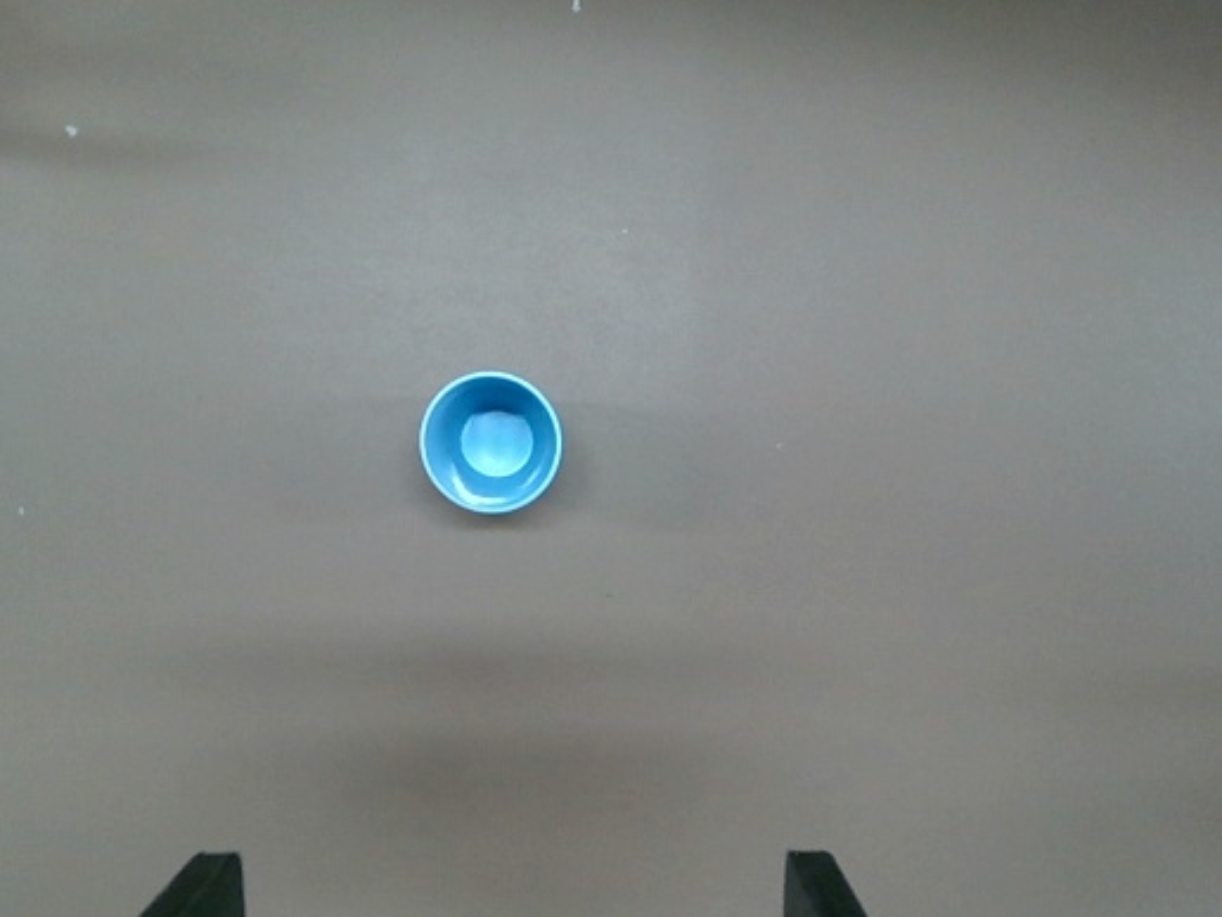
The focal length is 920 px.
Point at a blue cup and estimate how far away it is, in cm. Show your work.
Position in the image: (491, 432)
Endpoints: (420, 443), (560, 443)
Apparent size = 560 - 420 = 140 px
Real size ≈ 8.9 cm
Distance from the camera = focal length × real size / apparent size = 920 × 8.9 / 140 = 58.5 cm
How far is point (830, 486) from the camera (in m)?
0.632
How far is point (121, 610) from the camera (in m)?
0.615
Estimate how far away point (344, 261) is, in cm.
59.6
